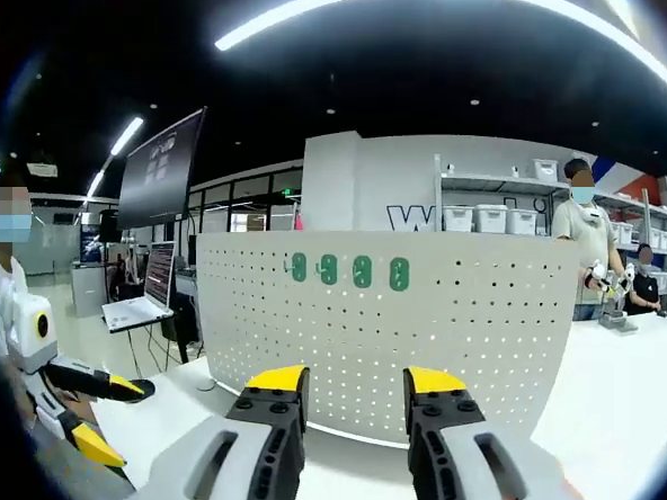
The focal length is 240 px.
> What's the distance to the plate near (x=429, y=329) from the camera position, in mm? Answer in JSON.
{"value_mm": 287}
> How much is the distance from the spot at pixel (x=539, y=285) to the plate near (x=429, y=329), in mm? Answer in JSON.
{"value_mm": 166}
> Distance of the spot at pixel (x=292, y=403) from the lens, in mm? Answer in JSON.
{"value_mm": 68}
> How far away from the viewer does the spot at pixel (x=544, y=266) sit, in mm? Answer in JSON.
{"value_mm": 223}
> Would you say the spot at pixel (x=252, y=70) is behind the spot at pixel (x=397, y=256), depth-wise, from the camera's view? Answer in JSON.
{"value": true}
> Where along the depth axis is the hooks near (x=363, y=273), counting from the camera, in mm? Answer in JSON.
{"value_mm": 325}
